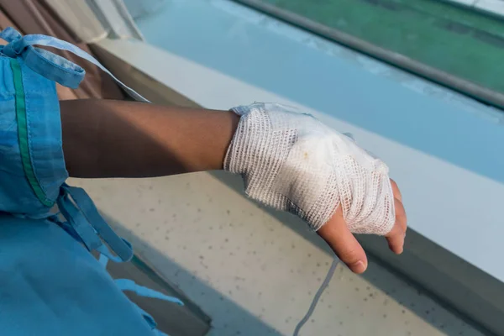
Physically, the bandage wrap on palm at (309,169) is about 12 cm in length.
